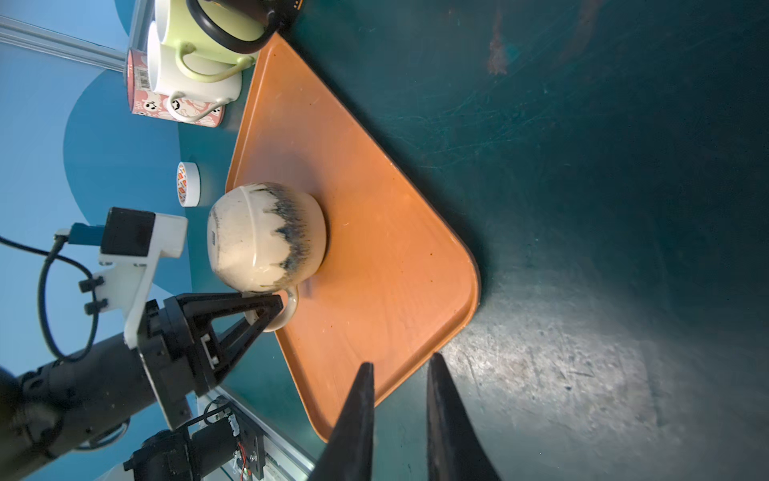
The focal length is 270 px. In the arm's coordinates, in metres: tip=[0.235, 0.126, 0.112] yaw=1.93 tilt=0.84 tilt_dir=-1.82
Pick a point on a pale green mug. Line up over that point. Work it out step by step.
Pale green mug: pixel (180, 34)
Going straight down, the gripper lands at: (493, 302)
Gap right in the image ≈ -0.314 m
Gap up in the image ≈ 0.237 m
Image right, in the arm's axes = (cos(yaw), sin(yaw)) = (cos(1.93), sin(1.93)) = (-0.352, 0.936)
Image up, in the arm's axes = (-sin(yaw), cos(yaw)) = (-0.936, -0.352)
Move = gap right * image right + gap up * image up = -0.314 * (-0.352, 0.936) + 0.237 * (-0.936, -0.352) = (-0.111, -0.377) m
Target = tip + move = (0.235, 0.126) + (-0.111, -0.377) = (0.124, -0.251) m
Distance to move = sqrt((-0.111)^2 + (-0.377)^2) = 0.393 m
Lined up to begin with (within 0.02 m)? 0.393 >= 0.02, so no
